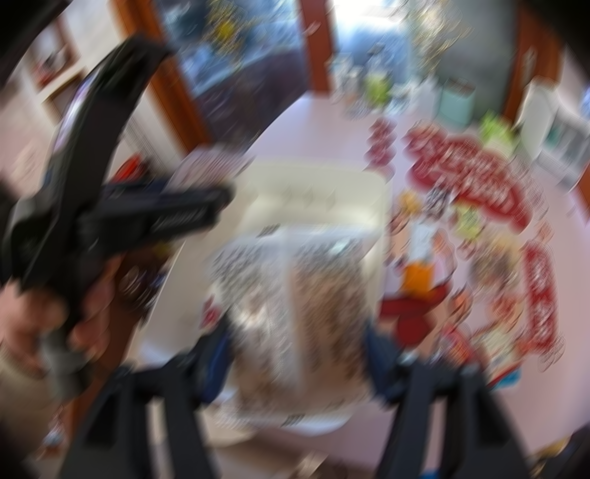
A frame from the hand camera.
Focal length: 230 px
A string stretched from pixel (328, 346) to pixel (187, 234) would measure 8.9 cm.
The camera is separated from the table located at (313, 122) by 52.7 cm.
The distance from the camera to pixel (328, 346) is 9.7 cm.
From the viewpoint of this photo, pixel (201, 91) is 76.8 cm away.
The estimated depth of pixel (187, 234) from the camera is 10.6 cm.
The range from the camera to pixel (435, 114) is 48.3 cm.
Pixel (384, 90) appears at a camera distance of 47.5 cm.
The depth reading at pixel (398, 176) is 38.5 cm.
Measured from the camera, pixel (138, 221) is 7.7 cm away.
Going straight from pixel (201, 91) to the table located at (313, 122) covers 66.7 cm.
